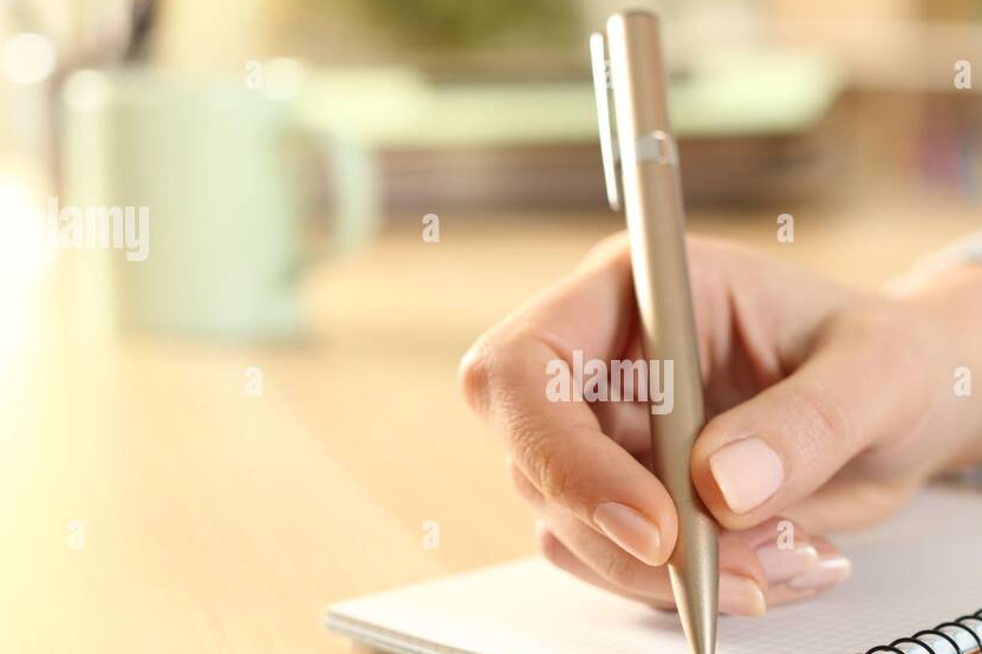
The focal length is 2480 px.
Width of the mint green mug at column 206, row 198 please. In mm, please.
Around 88 millimeters across.
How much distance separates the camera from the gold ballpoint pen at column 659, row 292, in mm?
It's about 492 millimeters away.
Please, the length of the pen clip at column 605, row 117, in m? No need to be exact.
around 0.04 meters
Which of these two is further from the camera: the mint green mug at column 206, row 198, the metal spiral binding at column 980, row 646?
The farther one is the mint green mug.
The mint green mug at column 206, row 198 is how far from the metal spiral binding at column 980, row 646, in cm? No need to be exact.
Approximately 43 centimeters.
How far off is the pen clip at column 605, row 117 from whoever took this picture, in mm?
Roughly 521 millimeters.
